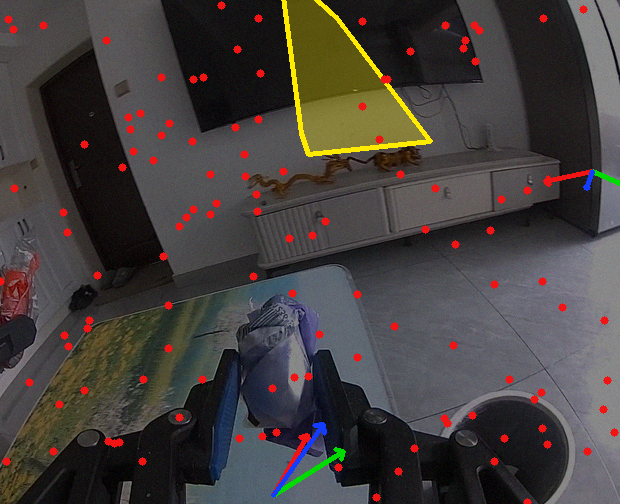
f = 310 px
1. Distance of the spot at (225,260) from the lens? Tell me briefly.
Somewhere near 1.73 metres.
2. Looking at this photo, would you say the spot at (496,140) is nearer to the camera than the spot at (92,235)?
Yes
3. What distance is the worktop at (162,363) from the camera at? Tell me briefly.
Around 0.39 metres.
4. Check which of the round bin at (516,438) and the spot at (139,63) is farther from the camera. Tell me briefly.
Probably the spot at (139,63).
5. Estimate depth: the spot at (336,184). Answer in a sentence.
It's 1.38 metres away.
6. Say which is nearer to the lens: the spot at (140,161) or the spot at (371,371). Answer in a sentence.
That's the spot at (371,371).
